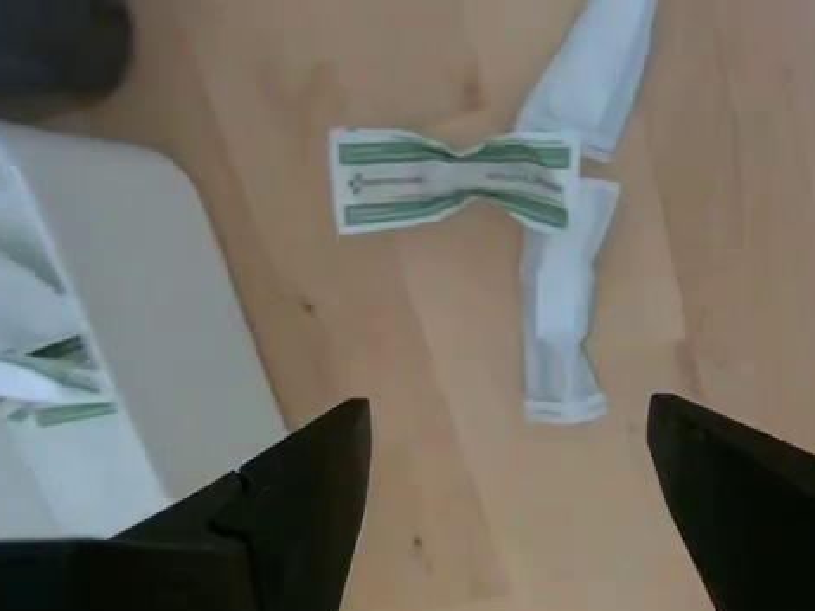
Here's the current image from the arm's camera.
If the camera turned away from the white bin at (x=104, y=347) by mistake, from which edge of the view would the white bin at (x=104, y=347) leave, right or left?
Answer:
left
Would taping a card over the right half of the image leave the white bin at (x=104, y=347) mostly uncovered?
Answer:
yes
